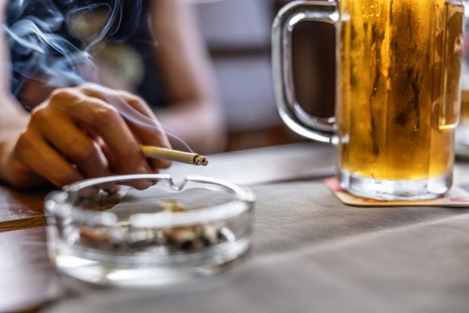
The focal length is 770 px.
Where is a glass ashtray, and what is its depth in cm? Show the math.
Position in the image: (149, 229)
Edge pixels: (48, 232), (251, 225)
Size in the image = √((251 - 48)² + (232 - 225)²) = 203 px
Physical size ≈ 10.6 cm
Depth = focal length × physical size / size in the image = 770 × 10.6 / 203 = 40.2 cm
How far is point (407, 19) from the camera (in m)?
0.491
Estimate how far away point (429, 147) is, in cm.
50.9
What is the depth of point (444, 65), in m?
0.509
